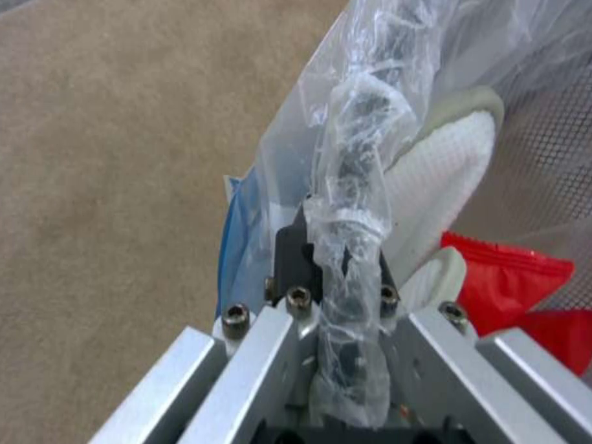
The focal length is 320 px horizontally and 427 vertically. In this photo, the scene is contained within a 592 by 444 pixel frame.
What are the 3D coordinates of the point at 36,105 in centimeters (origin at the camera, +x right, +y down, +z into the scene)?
(-37.9, -12.8, 44.9)

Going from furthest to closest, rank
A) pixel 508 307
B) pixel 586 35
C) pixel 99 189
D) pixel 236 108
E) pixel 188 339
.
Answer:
pixel 236 108, pixel 99 189, pixel 586 35, pixel 508 307, pixel 188 339

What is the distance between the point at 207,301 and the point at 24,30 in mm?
441

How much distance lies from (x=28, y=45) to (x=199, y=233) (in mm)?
352

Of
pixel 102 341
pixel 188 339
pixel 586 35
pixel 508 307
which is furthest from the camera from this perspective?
pixel 102 341

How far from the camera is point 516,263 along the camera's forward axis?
0.432 feet

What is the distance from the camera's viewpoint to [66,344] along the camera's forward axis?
14.03 inches

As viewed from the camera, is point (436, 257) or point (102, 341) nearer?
point (436, 257)

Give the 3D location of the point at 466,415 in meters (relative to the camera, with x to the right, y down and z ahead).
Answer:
(0.037, 0.032, 0.069)

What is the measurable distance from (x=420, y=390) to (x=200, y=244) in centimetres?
41.3

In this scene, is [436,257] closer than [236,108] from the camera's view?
Yes

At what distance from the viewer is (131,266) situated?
414mm

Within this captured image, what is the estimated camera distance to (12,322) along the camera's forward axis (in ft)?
1.135

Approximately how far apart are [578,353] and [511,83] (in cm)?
12.0

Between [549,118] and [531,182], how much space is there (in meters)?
0.031

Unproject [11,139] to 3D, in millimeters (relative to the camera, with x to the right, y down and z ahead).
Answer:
(-388, -84, 418)

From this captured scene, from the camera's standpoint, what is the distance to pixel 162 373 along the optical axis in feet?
0.235

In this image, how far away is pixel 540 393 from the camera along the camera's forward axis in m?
0.069

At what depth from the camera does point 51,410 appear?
0.330m

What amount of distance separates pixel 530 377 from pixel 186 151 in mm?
509

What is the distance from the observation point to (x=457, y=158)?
14.9 centimetres

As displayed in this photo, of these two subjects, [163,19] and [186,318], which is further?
[163,19]

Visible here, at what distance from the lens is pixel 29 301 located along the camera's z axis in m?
0.359
